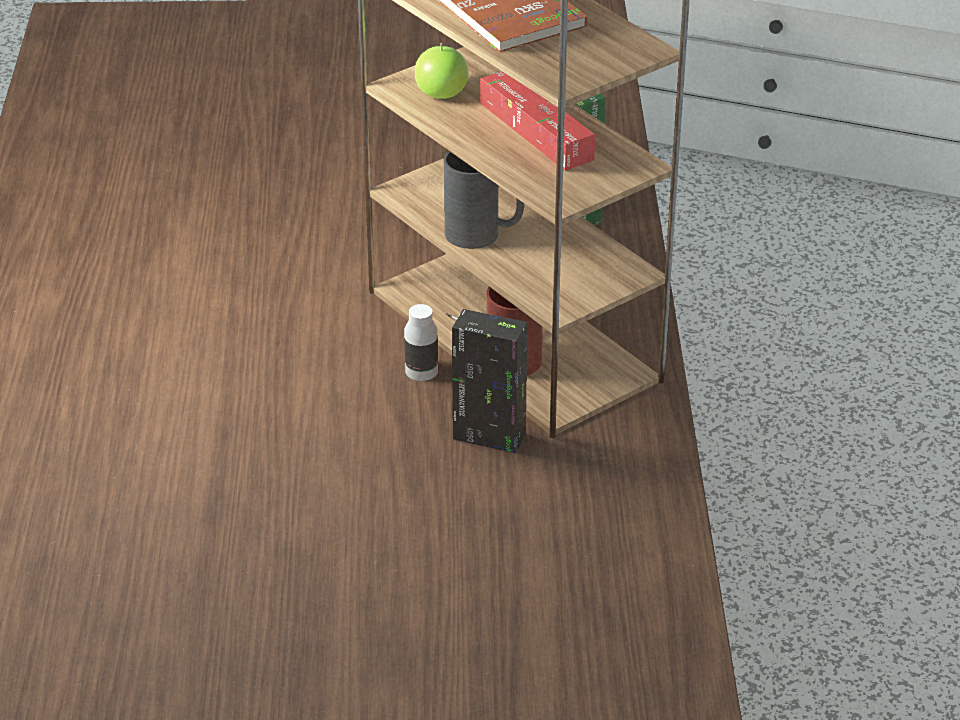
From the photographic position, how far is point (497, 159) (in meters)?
2.57

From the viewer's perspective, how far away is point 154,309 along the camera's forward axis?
2877 millimetres

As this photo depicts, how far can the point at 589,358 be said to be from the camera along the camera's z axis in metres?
2.78

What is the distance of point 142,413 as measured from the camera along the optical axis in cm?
270.1

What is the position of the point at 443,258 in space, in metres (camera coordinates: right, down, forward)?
(-0.051, -0.142, 2.956)

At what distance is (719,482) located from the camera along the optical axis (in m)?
3.61

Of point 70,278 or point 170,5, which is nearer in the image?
point 70,278

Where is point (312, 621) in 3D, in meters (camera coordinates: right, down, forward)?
(-0.190, 0.297, 2.406)

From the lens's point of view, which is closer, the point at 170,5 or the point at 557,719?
the point at 557,719

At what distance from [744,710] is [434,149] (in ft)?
3.17

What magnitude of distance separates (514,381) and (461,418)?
0.10 metres

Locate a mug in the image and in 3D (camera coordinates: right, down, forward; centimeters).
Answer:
(472, 205), at (-0.9, -19.4, 265.6)

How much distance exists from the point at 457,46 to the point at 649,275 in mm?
926

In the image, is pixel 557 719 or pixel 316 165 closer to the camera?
pixel 557 719

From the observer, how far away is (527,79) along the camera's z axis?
2.41 m

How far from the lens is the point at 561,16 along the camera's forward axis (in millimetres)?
2297

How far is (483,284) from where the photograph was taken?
114.47 inches

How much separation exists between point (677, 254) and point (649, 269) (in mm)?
1496
